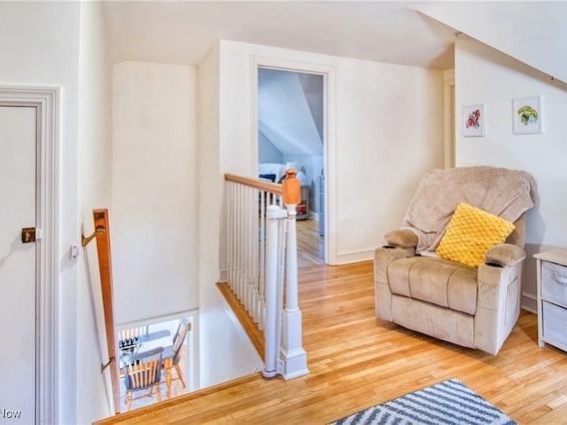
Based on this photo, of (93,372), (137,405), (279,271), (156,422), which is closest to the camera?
(156,422)

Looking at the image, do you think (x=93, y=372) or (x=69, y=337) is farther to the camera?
(x=93, y=372)

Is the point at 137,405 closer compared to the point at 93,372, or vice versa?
the point at 93,372

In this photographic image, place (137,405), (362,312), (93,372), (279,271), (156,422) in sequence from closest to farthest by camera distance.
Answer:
1. (156,422)
2. (279,271)
3. (93,372)
4. (362,312)
5. (137,405)

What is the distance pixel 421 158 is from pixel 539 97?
5.26 ft

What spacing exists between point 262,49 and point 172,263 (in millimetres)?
2583

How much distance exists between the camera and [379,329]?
230 centimetres

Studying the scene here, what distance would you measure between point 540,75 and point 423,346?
2.12 meters

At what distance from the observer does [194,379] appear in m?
4.55

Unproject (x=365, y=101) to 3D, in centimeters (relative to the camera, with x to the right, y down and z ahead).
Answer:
(90, -122, 373)

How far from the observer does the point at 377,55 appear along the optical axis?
3.53m

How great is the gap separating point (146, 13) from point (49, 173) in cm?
165

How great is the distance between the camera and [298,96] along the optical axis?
5.26 metres

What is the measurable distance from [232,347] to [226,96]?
7.20 ft

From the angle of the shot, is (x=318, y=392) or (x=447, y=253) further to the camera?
(x=447, y=253)

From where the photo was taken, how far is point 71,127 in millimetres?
1616

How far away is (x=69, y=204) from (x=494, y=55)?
3.19 meters

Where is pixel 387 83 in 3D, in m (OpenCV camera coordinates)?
(1.17, -1.45, 3.83)

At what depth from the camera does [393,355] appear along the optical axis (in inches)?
78.2

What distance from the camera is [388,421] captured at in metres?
1.47

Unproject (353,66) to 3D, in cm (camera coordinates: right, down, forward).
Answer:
(75, -156, 364)

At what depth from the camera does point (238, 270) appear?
282 centimetres

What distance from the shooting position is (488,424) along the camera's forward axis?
1.45 m
